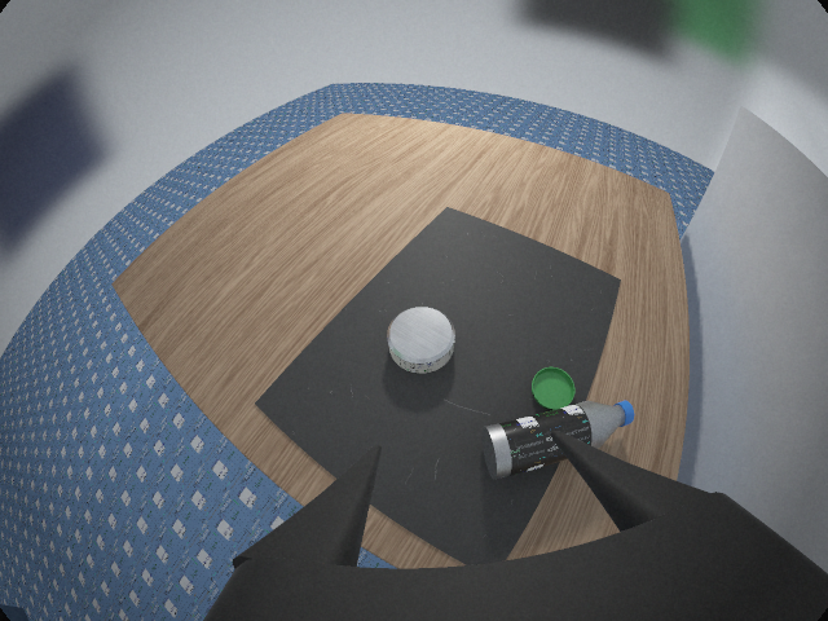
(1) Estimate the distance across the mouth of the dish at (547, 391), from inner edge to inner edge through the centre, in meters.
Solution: roughly 0.055 meters
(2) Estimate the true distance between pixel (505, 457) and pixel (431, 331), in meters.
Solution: roughly 0.176 meters
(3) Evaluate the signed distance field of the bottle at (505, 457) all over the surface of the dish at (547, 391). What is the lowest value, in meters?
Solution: roughly 0.010 meters
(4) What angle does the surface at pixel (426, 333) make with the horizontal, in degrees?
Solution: roughly 0°
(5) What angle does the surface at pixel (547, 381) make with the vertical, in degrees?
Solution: roughly 90°
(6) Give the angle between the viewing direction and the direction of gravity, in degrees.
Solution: roughly 37°
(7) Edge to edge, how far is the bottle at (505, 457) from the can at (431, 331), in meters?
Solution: roughly 0.097 meters
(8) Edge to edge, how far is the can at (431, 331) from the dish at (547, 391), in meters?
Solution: roughly 0.108 meters
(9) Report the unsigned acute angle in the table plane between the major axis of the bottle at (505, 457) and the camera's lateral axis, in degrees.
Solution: roughly 8°
